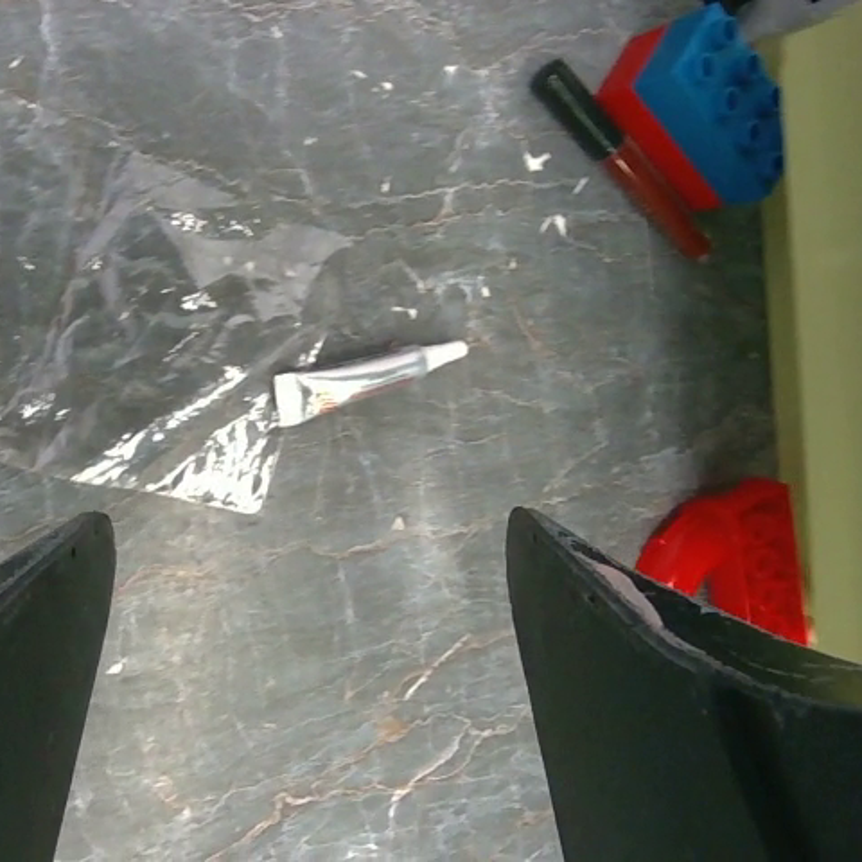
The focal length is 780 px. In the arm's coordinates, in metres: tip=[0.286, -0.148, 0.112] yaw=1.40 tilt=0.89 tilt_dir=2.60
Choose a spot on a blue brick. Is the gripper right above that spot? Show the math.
Blue brick: pixel (704, 85)
Going straight down, the gripper lands at: (177, 471)
Error right in the image ≈ 0.175 m
Error up in the image ≈ 0.128 m
Image right, in the arm's axes = (cos(yaw), sin(yaw)) = (cos(1.40), sin(1.40)) = (0.170, 0.985)
Image up, in the arm's axes = (-sin(yaw), cos(yaw)) = (-0.985, 0.170)
Move = error right × image right + error up × image up = 0.175 × (0.170, 0.985) + 0.128 × (-0.985, 0.170) = (-0.096, 0.194) m
New position = tip + move = (0.286, -0.148) + (-0.096, 0.194) = (0.190, 0.046) m
Length of the move = √((-0.096)² + 0.194²) = 0.216 m
Lined up (within 0.02 m)? 0.216 ≥ 0.02, so no
